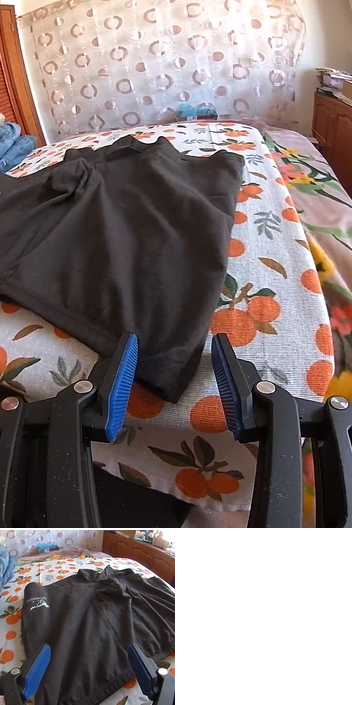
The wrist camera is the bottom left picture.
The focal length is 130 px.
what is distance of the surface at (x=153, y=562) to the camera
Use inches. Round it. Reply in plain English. The z-distance from the camera to the surface at (x=153, y=562) is 51 in.
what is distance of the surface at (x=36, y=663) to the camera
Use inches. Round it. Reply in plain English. The z-distance from the camera to the surface at (x=36, y=663) is 3 in.
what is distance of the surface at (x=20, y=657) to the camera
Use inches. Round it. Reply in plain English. The z-distance from the camera to the surface at (x=20, y=657) is 6 in.
